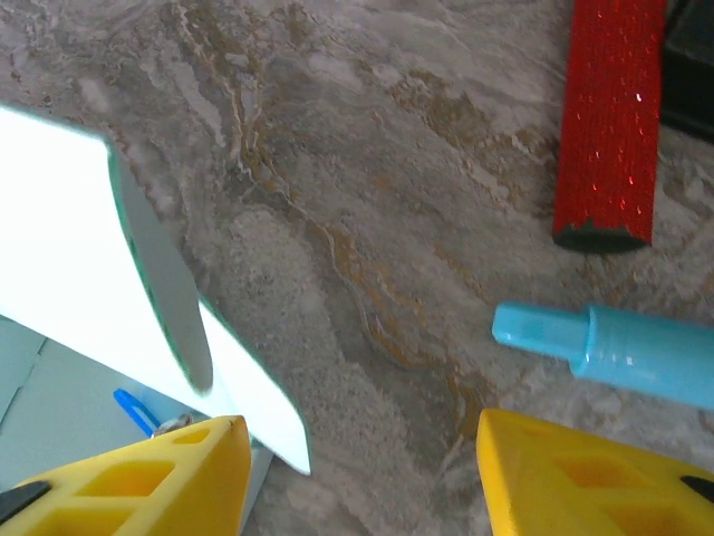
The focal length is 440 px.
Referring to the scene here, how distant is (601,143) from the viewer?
0.609 feet

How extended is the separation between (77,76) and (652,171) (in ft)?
1.094

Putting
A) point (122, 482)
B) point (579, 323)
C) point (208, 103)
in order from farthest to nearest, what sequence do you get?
point (208, 103), point (579, 323), point (122, 482)

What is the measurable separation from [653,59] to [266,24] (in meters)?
0.211

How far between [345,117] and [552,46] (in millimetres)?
119

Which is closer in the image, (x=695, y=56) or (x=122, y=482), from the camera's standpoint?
(x=122, y=482)

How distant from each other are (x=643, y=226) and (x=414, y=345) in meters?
0.111

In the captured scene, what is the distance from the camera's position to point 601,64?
0.193 metres

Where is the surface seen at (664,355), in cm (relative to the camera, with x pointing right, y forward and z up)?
(11.8, 16.7, -3.4)

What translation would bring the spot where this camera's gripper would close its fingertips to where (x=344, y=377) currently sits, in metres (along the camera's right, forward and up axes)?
(-0.008, 0.121, -0.018)

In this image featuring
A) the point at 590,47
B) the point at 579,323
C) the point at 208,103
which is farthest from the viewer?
the point at 208,103

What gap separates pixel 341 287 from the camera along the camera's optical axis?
224mm

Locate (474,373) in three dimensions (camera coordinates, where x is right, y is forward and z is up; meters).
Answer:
(0.055, 0.205, -0.050)

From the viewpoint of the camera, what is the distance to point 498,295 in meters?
0.211

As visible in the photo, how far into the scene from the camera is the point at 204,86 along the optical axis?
26.4 centimetres

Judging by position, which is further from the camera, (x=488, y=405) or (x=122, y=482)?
(x=488, y=405)

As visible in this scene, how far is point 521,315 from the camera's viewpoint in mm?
186

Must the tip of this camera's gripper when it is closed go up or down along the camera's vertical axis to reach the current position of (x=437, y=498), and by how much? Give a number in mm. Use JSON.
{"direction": "down", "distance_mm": 69}

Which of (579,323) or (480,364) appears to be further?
(480,364)

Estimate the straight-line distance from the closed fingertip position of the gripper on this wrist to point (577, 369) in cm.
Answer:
12.4

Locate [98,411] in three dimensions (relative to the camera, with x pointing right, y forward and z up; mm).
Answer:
(-138, 229, -76)

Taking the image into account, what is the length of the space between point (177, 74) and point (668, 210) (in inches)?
11.21

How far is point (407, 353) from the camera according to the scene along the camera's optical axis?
0.212 metres

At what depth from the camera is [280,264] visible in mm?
232

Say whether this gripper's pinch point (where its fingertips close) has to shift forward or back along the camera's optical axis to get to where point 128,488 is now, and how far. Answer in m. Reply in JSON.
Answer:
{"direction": "back", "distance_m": 0.021}

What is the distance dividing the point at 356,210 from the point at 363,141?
0.132 feet

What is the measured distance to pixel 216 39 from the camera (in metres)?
0.271
